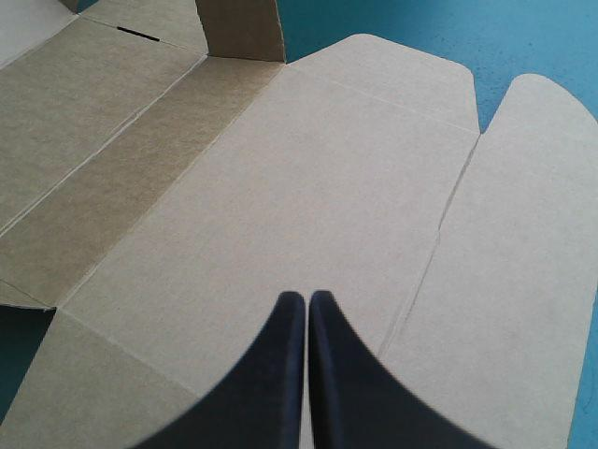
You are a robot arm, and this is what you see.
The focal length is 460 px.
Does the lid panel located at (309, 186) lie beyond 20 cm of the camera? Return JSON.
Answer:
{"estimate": true}
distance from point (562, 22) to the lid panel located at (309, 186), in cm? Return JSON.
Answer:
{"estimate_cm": 35.0}
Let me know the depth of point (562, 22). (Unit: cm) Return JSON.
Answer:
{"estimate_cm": 49.0}
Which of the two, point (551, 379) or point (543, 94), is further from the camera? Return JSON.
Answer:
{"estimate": "point (543, 94)"}
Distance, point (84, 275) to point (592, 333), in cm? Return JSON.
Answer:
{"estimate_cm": 31.9}
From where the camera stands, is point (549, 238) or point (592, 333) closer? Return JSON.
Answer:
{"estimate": "point (592, 333)"}
